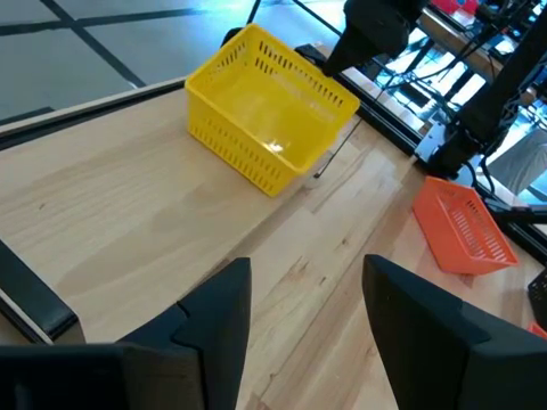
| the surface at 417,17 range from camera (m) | 0.337 |
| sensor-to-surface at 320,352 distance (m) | 0.372 |
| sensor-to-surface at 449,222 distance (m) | 0.529 |
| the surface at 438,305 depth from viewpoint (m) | 0.073 |
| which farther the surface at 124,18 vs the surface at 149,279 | surface at 124,18 |
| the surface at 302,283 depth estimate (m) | 0.418 |
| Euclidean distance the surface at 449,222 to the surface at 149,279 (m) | 0.423 |
